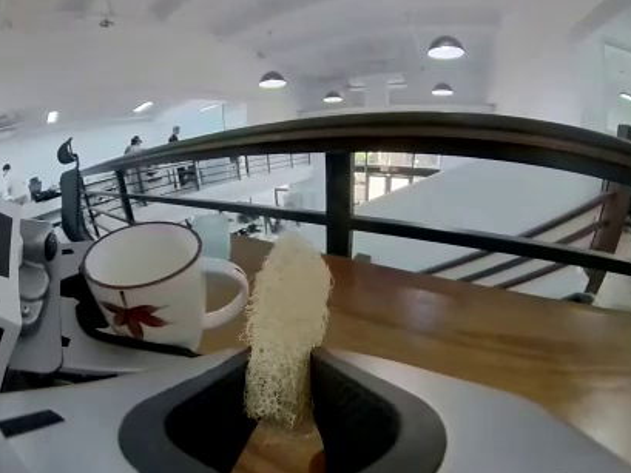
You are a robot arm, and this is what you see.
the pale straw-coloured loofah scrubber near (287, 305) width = 3.4cm
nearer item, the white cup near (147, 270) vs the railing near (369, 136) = the white cup
